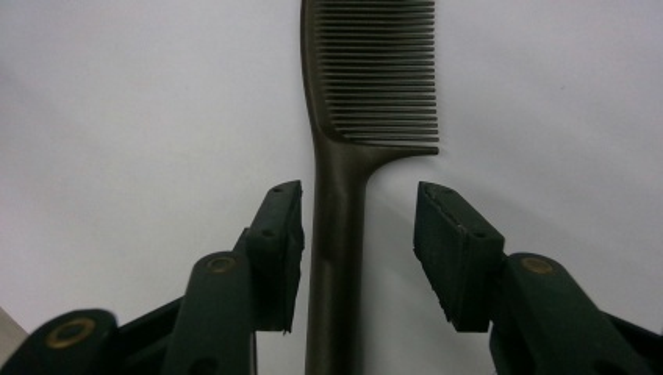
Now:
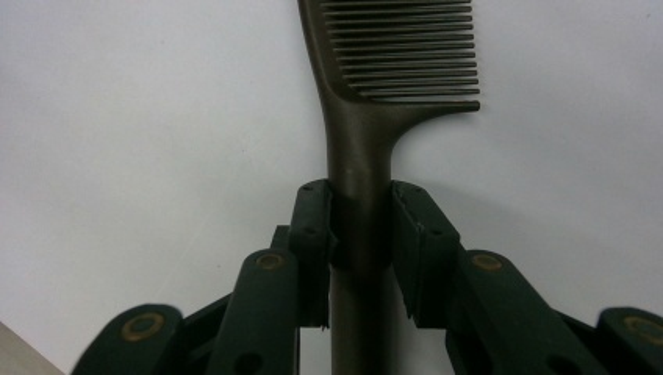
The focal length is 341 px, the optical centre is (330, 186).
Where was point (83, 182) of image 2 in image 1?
[107, 198]
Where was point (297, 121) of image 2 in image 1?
[293, 156]
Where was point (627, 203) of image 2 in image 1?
[560, 235]
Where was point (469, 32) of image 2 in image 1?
[432, 93]
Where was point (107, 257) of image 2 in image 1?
[119, 265]
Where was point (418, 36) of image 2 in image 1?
[391, 95]
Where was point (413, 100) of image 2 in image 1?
[386, 144]
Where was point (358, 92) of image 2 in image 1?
[343, 135]
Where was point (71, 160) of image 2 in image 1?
[99, 179]
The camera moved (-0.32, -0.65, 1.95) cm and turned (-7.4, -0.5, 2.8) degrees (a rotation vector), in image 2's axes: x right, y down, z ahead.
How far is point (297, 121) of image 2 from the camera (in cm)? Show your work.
In image 1: (293, 156)
Lens distortion: small
Corrected for the turn = (293, 156) rotated by (7.4, 0.5, -2.8) degrees = (293, 113)
Parallax in y = 113 - 121 = -8 px, too small to triangulate
Estimated depth ≈ 11.2 cm
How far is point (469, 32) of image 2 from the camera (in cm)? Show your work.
In image 1: (432, 93)
Lens distortion: small
Corrected for the turn = (432, 93) rotated by (7.4, 0.5, -2.8) degrees = (434, 38)
Parallax in x = 434 - 469 = -35 px
Pixels from centre = 434 - 330 = 104 px
Depth = (focal length * move right - pixels from centre * move ahead) / parallax = (341 * (-0.32) - 104 * 1.95) / (-35) = (-109.12 - 202.8) / (-35) = -311.92 / (-35) = 8.9 cm
